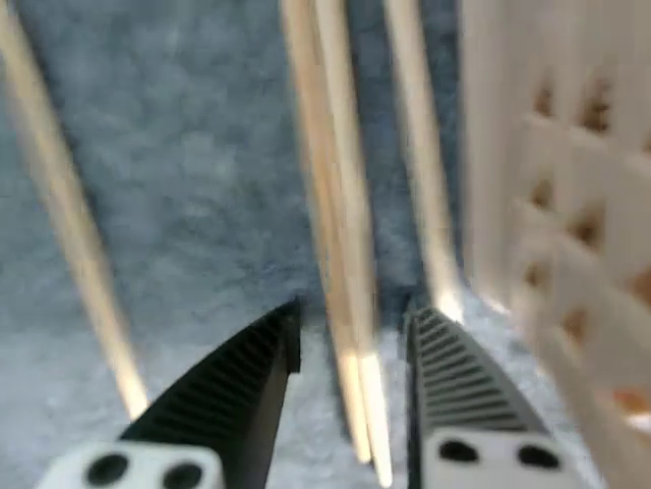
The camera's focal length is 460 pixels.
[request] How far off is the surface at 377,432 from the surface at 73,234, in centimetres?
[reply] About 9.9 cm.
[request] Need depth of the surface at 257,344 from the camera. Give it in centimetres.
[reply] About 11.1 cm.
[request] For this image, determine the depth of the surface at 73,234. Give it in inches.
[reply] About 4.6 in.
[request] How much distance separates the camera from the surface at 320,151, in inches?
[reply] About 4.2 in.
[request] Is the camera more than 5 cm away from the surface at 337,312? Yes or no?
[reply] Yes.
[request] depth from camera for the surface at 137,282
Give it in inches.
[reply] About 4.8 in.
